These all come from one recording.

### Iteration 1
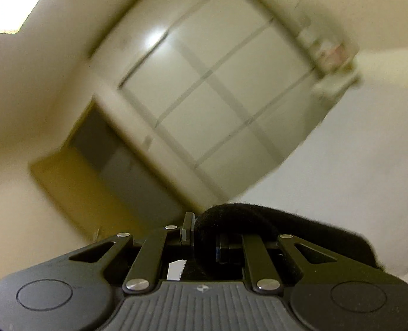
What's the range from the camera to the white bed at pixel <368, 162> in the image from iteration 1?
0.60 m

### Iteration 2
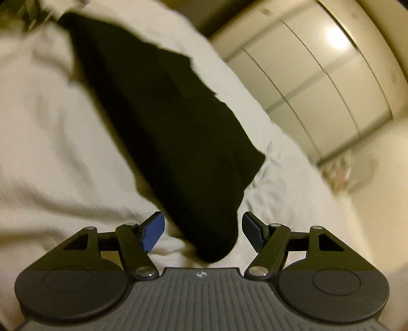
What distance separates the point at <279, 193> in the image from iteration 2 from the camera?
0.46 m
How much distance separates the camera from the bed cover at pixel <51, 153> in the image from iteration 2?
0.11 m
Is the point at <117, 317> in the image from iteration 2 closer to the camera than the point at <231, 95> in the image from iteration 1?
yes
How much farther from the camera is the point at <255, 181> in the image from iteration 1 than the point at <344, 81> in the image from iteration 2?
0.93 m
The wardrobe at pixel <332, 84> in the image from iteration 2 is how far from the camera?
1.68 m
